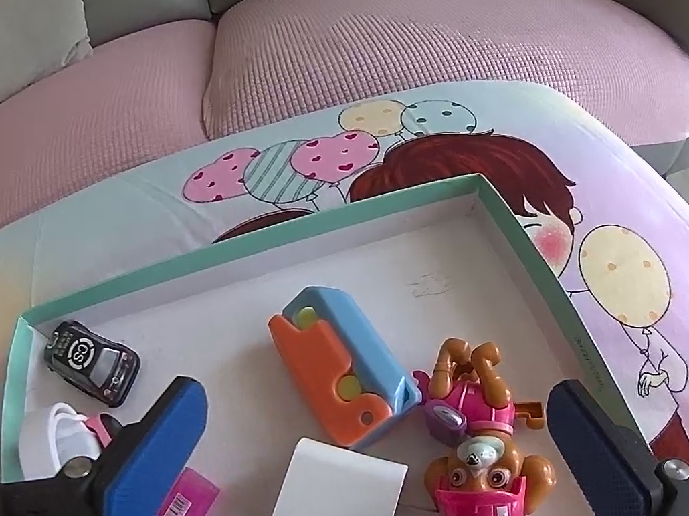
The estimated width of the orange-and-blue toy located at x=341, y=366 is 1.6 inches.
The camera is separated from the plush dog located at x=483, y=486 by 4.8 inches.
